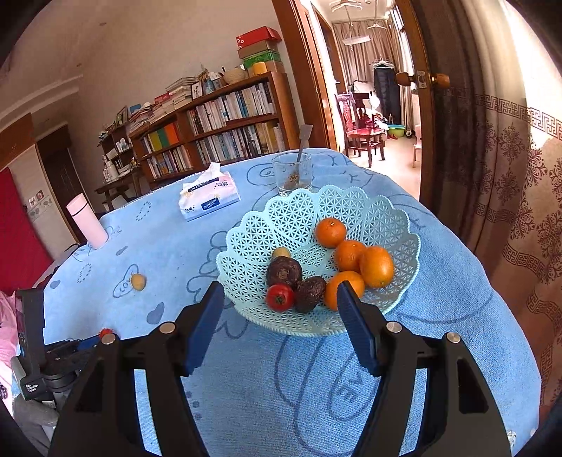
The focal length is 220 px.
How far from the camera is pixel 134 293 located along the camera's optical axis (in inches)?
11.32

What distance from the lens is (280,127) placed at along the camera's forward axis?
3.739 feet

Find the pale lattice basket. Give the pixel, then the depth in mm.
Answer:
[351, 207], 281 mm

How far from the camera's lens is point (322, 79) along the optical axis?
1.235 meters

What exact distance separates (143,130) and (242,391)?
7.023 ft

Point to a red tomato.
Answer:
(279, 297)

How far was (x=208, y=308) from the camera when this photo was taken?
3.64 inches

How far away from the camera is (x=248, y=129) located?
1.310m

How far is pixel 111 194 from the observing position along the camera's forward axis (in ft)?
8.125

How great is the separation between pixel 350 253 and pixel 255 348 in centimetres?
13.8

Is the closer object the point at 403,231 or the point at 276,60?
the point at 403,231

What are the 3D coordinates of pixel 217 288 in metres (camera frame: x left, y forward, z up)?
(0.032, 0.108, -0.030)

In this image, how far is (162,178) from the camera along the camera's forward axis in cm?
186.2

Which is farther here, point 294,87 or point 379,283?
point 294,87

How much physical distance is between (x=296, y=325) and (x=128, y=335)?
0.236m

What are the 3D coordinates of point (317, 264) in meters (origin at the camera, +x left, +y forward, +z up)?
(-0.047, 0.258, -0.041)

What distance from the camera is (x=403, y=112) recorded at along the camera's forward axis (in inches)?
130.94

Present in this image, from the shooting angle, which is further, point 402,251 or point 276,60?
point 276,60

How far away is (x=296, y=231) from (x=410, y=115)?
14.972 feet
